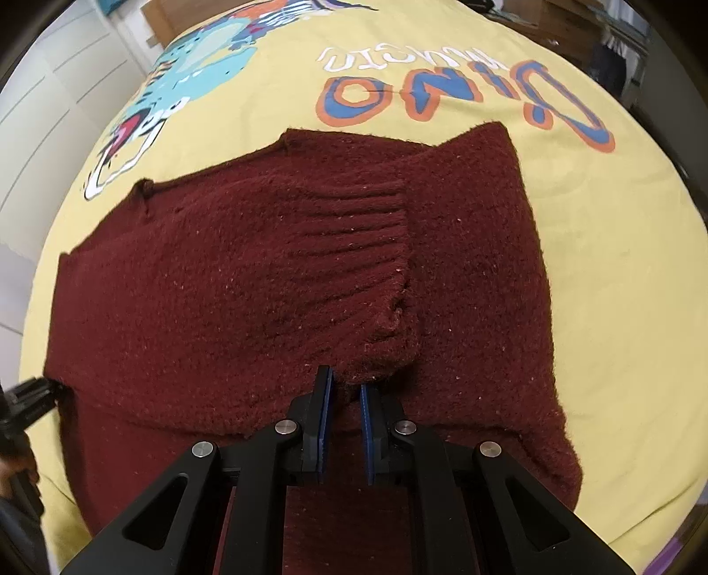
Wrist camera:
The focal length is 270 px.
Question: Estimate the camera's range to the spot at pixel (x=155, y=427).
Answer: 14.2 cm.

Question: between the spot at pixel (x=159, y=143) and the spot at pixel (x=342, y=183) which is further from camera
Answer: The spot at pixel (x=159, y=143).

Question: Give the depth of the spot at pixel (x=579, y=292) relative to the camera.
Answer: 12.9 cm.

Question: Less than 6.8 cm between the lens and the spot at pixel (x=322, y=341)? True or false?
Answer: False.

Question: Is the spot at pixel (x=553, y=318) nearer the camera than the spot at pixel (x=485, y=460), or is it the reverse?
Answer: The spot at pixel (x=485, y=460).

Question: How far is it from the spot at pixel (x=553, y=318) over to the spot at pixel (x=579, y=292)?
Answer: 3.0 cm.

